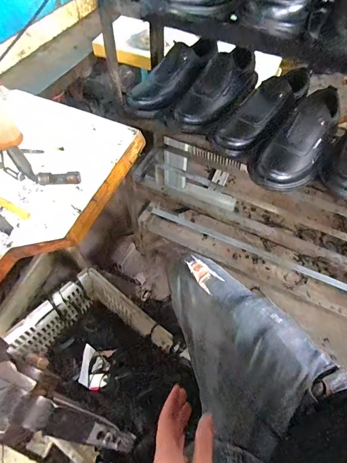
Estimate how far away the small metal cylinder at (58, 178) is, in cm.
55.3
